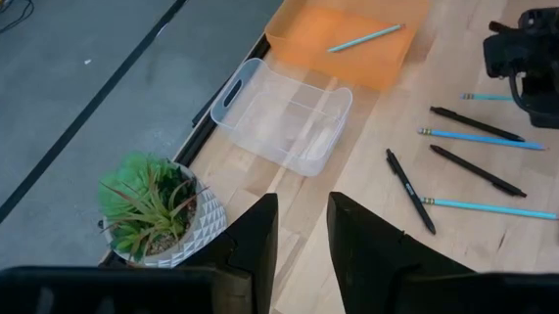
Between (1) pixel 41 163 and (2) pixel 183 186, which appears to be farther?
(1) pixel 41 163

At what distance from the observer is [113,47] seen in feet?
6.345

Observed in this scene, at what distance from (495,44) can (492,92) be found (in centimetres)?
16.4

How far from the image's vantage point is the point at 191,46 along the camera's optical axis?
1847 millimetres

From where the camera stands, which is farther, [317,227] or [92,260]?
[92,260]

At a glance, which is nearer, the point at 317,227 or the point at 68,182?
the point at 317,227

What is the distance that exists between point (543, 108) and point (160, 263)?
0.496 m

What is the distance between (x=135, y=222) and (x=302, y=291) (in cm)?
24.4

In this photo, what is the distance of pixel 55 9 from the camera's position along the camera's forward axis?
217.9 centimetres

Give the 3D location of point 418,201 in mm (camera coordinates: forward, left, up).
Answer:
(475, -206, -67)

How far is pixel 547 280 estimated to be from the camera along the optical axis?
35 millimetres

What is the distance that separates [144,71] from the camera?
1810 mm

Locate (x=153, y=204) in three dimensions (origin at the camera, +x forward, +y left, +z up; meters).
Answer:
(0.352, 0.142, -0.054)

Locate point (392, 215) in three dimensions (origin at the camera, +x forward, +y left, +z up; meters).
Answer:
(0.477, -0.168, -0.088)

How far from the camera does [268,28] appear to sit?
0.598 metres

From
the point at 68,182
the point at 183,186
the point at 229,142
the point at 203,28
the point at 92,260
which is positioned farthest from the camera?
the point at 203,28

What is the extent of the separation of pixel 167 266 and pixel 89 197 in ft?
4.440

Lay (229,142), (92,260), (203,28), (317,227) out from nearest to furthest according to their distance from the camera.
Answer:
(317,227)
(229,142)
(92,260)
(203,28)

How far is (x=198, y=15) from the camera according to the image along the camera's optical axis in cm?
195.7

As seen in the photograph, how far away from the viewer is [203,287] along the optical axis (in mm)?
34

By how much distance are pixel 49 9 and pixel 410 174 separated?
107.34 inches

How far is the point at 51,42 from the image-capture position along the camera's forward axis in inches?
79.84

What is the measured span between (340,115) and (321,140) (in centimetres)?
5.9
